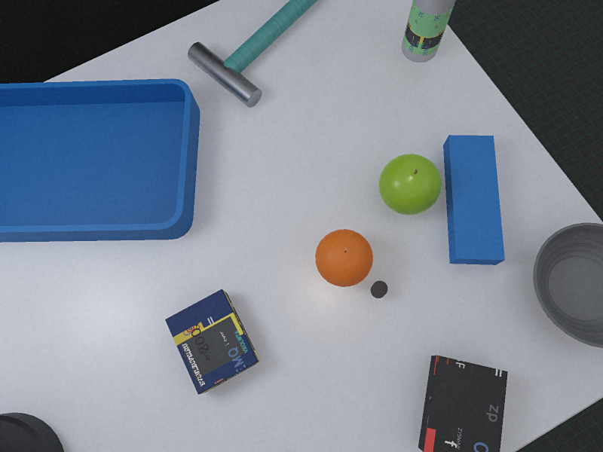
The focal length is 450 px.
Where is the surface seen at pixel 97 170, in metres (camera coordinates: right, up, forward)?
(-0.256, 0.069, 0.570)

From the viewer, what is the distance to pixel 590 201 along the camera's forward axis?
1.48 meters

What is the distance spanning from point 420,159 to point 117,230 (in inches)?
13.45

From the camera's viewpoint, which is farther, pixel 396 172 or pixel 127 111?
pixel 127 111

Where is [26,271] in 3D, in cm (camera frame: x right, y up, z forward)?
(-32.7, -5.4, 54.0)

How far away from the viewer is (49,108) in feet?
1.97

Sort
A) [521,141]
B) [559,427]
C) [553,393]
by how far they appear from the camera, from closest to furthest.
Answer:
[553,393] → [521,141] → [559,427]

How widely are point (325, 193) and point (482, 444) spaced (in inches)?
12.25

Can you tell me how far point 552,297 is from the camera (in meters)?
0.50

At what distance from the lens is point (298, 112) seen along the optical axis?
23.03 inches

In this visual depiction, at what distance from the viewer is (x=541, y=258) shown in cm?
49.6

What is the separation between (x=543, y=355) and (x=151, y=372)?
425 millimetres

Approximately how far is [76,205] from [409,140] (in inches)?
16.50

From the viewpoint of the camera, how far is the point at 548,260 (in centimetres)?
50.5

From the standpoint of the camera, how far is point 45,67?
33.10 inches

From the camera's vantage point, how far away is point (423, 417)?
47.1 cm

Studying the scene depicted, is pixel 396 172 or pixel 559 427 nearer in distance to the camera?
pixel 396 172

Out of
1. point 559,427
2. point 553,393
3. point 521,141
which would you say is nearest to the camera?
point 553,393

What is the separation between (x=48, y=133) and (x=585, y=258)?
2.197ft

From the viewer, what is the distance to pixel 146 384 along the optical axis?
497 millimetres

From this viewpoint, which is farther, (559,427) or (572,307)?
(559,427)

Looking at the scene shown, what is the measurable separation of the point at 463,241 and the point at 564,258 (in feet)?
0.39

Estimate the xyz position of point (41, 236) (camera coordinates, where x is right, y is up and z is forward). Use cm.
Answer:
(-30.0, -1.2, 52.5)
